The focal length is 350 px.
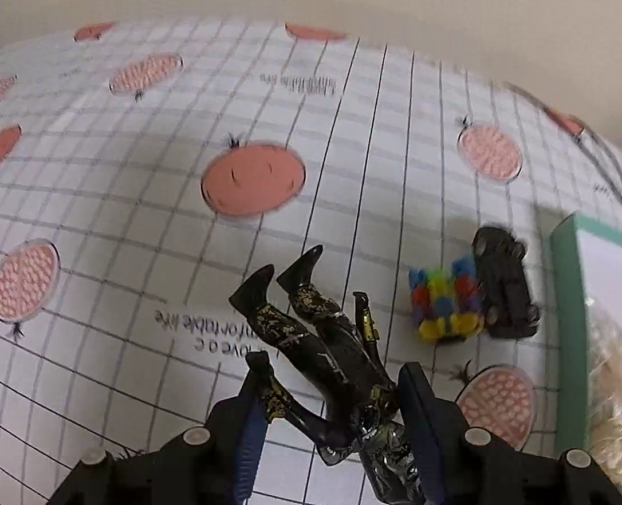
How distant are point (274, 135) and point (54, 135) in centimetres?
20.4

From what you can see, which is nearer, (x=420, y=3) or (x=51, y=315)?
(x=51, y=315)

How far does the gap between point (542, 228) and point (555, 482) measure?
0.761ft

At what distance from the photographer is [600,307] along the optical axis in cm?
17.9

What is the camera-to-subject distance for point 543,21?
255 millimetres

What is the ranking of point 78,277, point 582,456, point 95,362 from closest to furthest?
point 582,456, point 95,362, point 78,277

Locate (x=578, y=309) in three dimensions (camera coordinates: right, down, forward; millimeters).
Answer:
(175, 34, 179)

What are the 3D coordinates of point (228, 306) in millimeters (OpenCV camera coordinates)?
(-46, 29, 191)

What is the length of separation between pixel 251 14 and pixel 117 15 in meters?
0.188

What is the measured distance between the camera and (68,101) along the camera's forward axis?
0.262m

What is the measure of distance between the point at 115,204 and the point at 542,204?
0.327m

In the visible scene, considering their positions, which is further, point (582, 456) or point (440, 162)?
point (440, 162)

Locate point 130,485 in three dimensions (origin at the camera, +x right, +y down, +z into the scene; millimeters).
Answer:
(-44, 54, 62)

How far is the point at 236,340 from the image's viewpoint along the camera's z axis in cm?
18.3

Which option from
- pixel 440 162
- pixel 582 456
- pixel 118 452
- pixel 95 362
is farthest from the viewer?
pixel 440 162

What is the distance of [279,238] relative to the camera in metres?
0.211

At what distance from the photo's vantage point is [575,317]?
18.1 centimetres

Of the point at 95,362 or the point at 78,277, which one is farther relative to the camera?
the point at 78,277

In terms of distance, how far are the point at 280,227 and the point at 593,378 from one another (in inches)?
8.75

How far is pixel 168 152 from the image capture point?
236 millimetres

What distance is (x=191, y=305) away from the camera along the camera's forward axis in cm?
18.9

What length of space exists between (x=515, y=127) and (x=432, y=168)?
4.97 inches

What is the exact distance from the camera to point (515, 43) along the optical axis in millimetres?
293
